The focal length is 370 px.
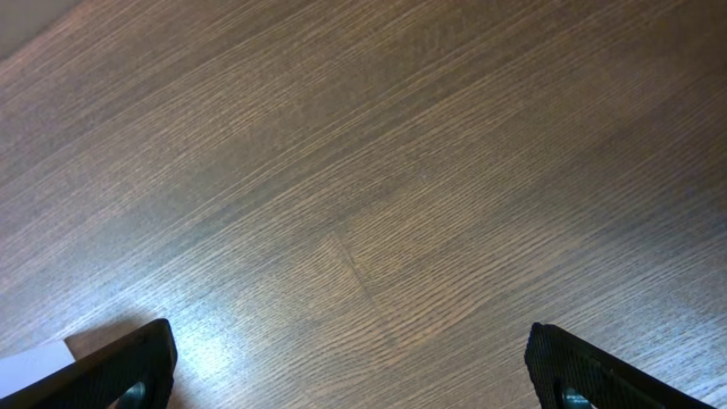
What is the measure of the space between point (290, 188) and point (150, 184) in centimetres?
11.7

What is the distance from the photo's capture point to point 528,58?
27.2 centimetres

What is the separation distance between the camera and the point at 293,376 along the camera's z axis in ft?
0.884

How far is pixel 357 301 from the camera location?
27.0 centimetres

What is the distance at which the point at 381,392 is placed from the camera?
26.2 cm

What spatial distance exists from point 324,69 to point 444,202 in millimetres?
139

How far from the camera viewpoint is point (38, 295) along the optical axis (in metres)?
0.298

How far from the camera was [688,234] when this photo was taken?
249 millimetres

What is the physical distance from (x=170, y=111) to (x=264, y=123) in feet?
0.266

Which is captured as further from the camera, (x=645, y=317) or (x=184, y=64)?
(x=184, y=64)

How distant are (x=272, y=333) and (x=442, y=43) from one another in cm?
25.4

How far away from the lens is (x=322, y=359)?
0.268 meters

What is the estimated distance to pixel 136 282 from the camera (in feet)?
0.951

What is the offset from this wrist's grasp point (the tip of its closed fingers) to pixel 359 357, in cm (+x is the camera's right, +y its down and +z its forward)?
(0.0, 7.6, 17.1)

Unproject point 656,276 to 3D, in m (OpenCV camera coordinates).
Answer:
(0.202, 0.050, 0.249)

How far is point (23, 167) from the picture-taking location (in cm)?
31.1

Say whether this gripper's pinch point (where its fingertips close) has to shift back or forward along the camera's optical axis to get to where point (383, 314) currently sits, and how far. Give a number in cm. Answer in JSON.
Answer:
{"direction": "forward", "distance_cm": 17.2}

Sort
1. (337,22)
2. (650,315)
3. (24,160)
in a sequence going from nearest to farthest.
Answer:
(650,315) → (337,22) → (24,160)

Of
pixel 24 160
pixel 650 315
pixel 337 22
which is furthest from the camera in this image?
pixel 24 160

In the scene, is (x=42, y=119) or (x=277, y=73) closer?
(x=277, y=73)

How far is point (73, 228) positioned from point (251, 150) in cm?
16.4

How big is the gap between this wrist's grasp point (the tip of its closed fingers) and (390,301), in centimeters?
17.7

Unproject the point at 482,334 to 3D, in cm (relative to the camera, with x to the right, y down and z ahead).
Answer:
(8.6, 9.2, 25.8)

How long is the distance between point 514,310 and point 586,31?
0.211 m

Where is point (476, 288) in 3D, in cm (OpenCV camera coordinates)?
(8.3, 6.0, 26.1)

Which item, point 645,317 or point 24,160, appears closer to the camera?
point 645,317

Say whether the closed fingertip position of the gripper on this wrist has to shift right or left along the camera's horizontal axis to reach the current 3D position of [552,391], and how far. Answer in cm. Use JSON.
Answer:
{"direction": "right", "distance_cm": 4.5}
